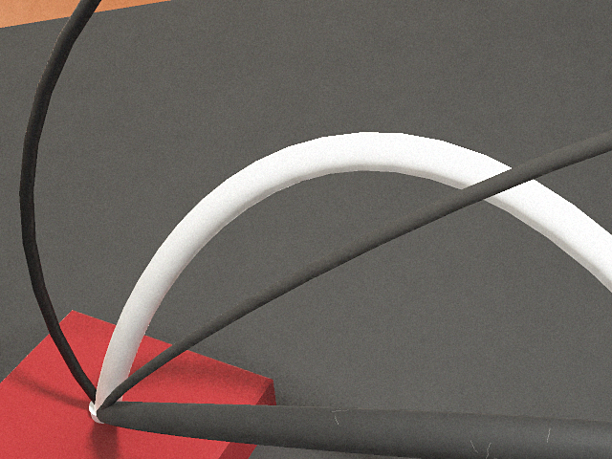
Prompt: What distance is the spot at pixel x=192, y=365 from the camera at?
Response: 42.2 cm.

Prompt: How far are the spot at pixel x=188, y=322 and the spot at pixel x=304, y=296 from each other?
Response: 6.5 cm.

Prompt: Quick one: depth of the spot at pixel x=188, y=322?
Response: 48.6 cm.

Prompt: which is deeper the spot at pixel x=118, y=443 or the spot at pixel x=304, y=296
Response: The spot at pixel x=304, y=296.

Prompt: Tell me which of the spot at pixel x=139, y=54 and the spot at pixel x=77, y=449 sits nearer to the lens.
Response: The spot at pixel x=77, y=449.

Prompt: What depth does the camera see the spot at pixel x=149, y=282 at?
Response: 31.8 cm.

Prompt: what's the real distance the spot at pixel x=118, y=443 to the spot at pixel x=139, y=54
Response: 43.0 cm.

